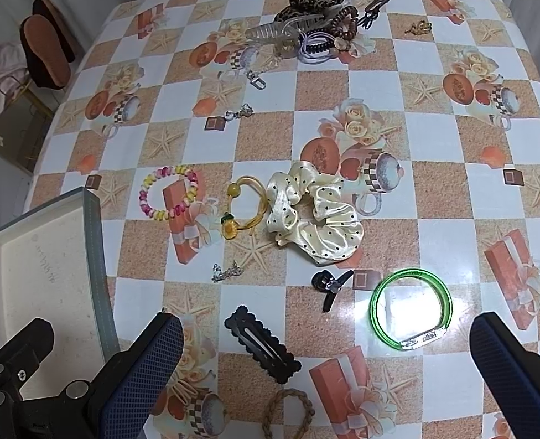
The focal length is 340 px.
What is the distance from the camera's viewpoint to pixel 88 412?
6.9 cm

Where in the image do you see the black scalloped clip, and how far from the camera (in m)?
(260, 350), 0.299 m

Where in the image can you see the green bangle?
[410,308]

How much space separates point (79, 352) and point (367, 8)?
0.601 meters

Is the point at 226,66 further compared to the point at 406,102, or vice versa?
the point at 226,66

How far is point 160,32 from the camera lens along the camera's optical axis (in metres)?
0.491

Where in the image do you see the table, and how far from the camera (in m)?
(527, 151), 0.311 m

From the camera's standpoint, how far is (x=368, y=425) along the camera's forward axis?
10.30 inches

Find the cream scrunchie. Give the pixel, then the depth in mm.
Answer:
(314,218), 324 mm

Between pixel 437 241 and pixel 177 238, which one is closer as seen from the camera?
pixel 437 241

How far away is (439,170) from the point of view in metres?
0.329

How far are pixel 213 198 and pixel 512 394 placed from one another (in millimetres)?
331

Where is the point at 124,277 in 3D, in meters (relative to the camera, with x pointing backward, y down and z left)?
(-0.353, 0.063, 0.164)

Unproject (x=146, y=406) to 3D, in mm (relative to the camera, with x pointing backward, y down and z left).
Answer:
(-89, 56, 40)

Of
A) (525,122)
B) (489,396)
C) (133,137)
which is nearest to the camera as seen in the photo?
(489,396)

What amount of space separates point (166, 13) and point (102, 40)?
13.2 centimetres

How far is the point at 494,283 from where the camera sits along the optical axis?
0.917 ft

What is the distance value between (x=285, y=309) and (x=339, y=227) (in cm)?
9.2

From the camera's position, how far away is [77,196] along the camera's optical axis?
0.369 m

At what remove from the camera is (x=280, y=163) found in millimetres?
365

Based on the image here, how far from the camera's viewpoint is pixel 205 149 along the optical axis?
388mm
